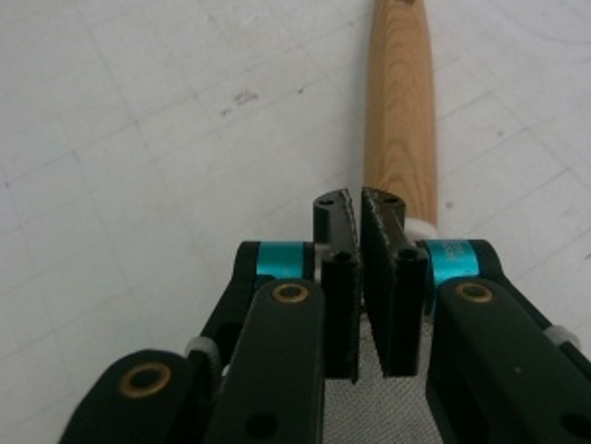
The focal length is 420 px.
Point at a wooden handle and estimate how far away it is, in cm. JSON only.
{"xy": [401, 166], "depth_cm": 11.6}
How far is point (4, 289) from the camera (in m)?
0.13
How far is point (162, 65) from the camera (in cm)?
16.8
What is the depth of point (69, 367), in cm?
11.9
